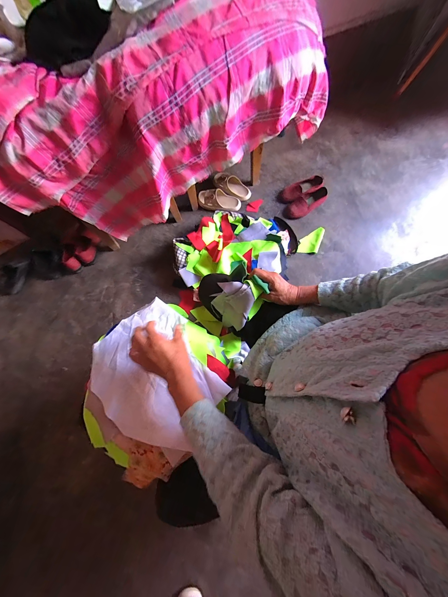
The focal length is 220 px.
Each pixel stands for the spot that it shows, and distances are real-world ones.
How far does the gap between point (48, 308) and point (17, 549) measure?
0.863 m

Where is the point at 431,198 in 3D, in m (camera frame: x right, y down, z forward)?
(1.042, -0.501, 1.086)

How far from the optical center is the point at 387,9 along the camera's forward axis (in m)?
0.983

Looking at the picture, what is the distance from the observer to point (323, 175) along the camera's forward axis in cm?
113.6

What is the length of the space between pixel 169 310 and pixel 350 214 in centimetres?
102.9

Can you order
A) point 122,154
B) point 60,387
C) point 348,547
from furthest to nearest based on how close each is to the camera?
point 60,387 → point 122,154 → point 348,547

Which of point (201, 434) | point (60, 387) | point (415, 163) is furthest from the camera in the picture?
point (415, 163)

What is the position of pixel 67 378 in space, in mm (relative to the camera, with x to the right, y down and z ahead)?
(-655, 335, 905)

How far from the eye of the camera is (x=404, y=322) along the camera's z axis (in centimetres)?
22.8

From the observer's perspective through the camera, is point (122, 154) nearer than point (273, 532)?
No

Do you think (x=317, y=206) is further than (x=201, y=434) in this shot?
Yes

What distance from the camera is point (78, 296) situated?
39.19 inches

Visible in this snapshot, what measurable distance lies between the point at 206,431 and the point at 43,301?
103.6 cm

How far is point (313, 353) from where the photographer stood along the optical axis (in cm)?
30.2

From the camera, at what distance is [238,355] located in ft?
2.891

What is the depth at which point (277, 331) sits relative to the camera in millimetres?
464

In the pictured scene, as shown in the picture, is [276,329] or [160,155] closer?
[276,329]

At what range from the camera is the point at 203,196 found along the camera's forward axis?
3.655ft

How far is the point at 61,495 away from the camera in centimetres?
84.2

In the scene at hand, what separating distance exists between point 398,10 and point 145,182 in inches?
58.34

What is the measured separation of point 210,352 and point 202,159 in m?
0.657

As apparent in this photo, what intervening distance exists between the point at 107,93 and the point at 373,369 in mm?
827

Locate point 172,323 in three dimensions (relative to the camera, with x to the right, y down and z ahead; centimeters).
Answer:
(-12.0, 5.8, 50.2)
